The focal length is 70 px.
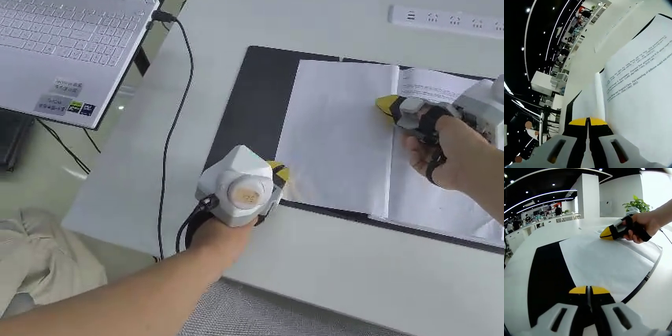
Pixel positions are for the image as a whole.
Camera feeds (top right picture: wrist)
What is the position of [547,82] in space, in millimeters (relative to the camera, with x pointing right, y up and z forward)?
(-2345, 102, 3845)

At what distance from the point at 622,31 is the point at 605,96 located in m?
0.166

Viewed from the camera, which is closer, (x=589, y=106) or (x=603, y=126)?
(x=603, y=126)

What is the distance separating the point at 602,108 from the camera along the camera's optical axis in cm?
11.2

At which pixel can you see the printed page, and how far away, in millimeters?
(646,87), 58 millimeters

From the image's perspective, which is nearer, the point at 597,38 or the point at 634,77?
the point at 634,77

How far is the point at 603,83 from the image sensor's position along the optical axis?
13.1cm

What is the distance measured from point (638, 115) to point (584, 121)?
0.069 metres

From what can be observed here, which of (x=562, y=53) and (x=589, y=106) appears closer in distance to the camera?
(x=589, y=106)

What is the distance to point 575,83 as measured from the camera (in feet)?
1.157

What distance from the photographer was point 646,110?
0.050m

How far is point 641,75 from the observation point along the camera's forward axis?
67 mm

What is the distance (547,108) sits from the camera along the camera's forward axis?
53.2 centimetres

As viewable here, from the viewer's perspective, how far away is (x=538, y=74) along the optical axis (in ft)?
12.706

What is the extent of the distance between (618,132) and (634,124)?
0.022 metres

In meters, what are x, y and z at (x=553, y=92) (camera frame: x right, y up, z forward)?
(-1.951, -0.465, 3.901)

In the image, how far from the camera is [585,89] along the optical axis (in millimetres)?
218

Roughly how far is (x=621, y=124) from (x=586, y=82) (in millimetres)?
185
